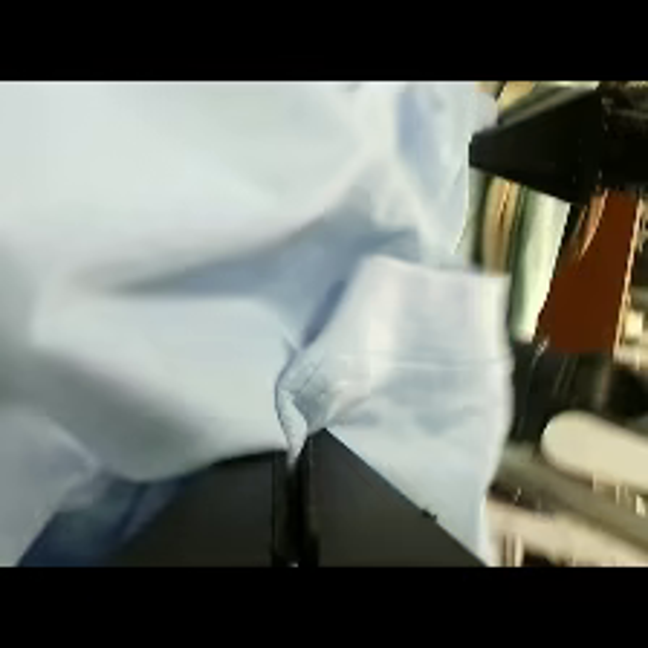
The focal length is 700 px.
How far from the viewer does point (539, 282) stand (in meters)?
0.767

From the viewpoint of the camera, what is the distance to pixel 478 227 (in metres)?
0.689

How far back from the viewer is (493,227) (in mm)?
702

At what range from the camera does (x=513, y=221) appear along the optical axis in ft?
2.307

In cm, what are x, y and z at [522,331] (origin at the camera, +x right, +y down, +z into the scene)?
(24.3, -0.4, 76.7)

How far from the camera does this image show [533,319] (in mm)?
778

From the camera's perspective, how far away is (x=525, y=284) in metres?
0.739

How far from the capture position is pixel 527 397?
1.871ft

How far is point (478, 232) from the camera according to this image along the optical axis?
694 mm

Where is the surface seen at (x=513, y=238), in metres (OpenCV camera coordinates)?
(0.217, -0.099, 0.713)

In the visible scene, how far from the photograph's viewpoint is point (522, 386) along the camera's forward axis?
58.1 centimetres
